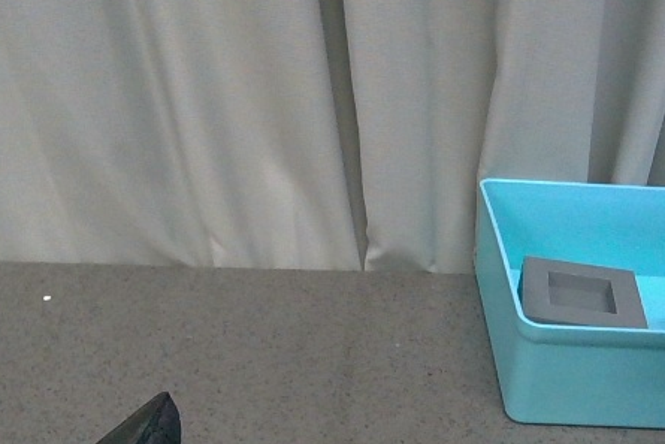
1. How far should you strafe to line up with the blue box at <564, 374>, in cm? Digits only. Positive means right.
13.0
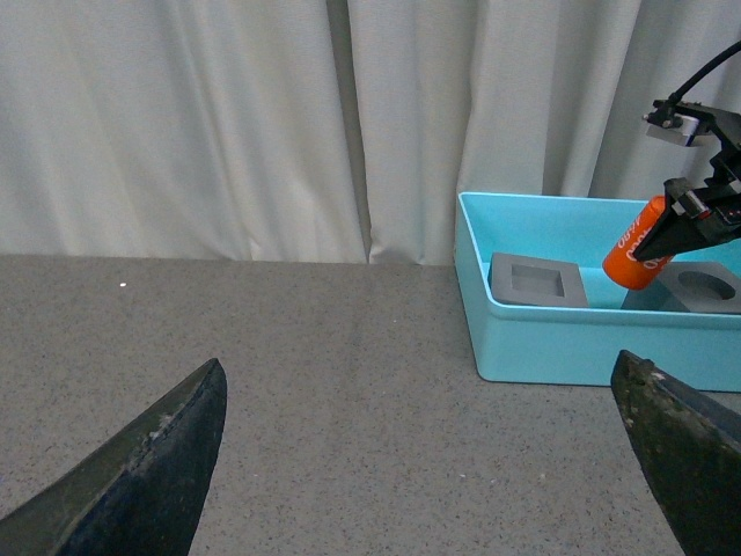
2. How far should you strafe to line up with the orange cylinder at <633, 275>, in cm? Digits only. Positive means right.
24.2
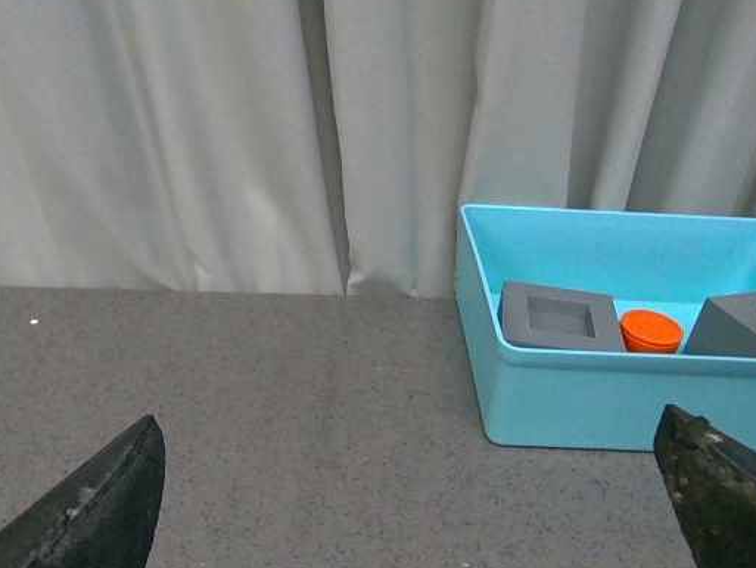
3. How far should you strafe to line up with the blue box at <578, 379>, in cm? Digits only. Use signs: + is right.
15.1
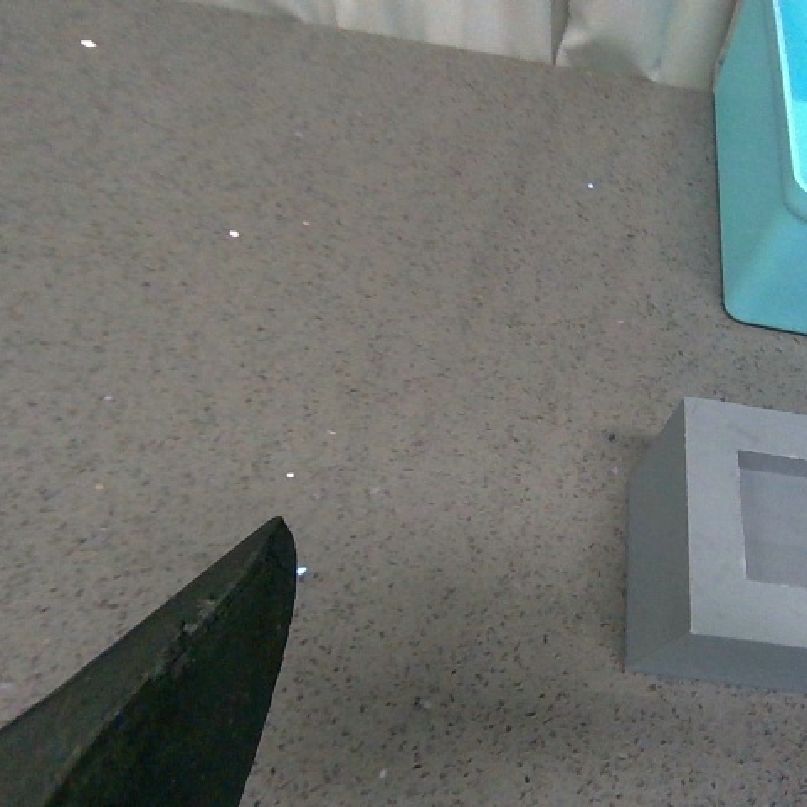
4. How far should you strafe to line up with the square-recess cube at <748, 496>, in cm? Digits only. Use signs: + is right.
8.3
